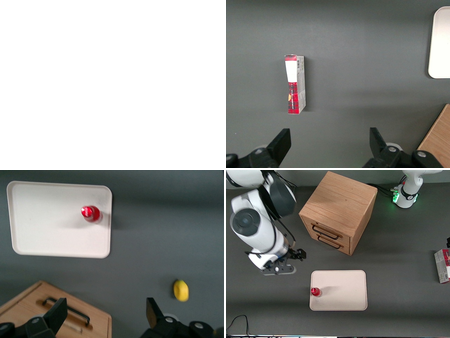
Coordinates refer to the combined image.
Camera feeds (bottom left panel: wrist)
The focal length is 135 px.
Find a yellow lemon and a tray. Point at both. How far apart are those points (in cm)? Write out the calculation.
Yellow lemon: at (181, 290), depth ≈ 52.8 cm
Tray: at (53, 222), depth ≈ 51.2 cm
Gap across the image ≈ 56.5 cm
Depth gap = 52.8 − 51.2 = 1.6 cm
Total distance = √(gap across the image² + depth gap²) = √(56.5² + 1.6²) = 56.5 cm
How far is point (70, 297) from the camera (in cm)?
55.7
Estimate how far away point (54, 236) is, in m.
0.523
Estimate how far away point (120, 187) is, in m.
0.493
